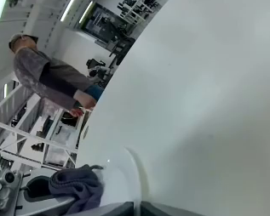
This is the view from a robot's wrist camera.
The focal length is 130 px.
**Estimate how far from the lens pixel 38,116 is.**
2.27 meters

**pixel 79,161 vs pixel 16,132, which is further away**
pixel 16,132

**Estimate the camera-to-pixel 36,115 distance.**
2.10 meters

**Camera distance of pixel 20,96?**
2.09 meters

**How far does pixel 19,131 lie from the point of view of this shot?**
1.33 meters

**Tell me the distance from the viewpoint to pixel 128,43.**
2.64 meters

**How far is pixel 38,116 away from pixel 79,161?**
2.56 meters

